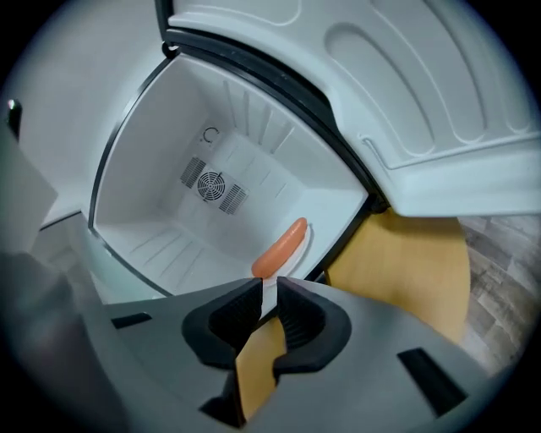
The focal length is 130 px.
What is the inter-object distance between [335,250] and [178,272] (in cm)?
32.5

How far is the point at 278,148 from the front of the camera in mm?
272

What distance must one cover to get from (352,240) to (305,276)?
0.381ft

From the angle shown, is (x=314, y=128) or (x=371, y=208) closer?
(x=314, y=128)

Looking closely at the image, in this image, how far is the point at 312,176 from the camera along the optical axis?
0.29 m

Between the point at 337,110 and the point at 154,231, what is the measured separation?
42.2cm

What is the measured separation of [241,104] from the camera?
0.587 ft

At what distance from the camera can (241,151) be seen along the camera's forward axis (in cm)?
33.7

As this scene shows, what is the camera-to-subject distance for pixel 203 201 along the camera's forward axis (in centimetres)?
35.4

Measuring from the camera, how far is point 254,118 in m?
0.20

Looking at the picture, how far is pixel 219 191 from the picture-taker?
0.35 meters

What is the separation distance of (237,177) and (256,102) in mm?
220

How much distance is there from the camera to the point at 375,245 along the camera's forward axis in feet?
0.58

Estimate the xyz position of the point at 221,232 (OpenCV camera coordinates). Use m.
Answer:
(-0.149, 0.056, 0.383)

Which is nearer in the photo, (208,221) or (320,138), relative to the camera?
(320,138)

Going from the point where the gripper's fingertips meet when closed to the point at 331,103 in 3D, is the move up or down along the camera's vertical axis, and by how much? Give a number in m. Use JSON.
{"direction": "up", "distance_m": 0.149}

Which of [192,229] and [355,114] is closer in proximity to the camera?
[355,114]

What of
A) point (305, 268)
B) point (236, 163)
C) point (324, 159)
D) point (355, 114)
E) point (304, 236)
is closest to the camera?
point (355, 114)

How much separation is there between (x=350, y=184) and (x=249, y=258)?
1.175ft

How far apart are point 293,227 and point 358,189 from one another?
143 mm

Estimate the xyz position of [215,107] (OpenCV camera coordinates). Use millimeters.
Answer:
(-128, -253, 238)

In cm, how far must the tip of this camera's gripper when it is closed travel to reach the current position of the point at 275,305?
17.6

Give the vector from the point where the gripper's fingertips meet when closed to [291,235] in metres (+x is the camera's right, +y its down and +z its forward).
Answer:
(0.051, -0.010, 0.148)

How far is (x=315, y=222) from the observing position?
0.27m

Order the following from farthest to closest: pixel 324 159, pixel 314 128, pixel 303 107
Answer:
pixel 324 159
pixel 314 128
pixel 303 107

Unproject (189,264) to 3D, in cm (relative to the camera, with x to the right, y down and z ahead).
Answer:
(-19.6, 12.3, 27.2)

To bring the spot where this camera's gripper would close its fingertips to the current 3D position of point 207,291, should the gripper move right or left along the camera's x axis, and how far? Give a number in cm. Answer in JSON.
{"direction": "left", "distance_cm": 3.3}
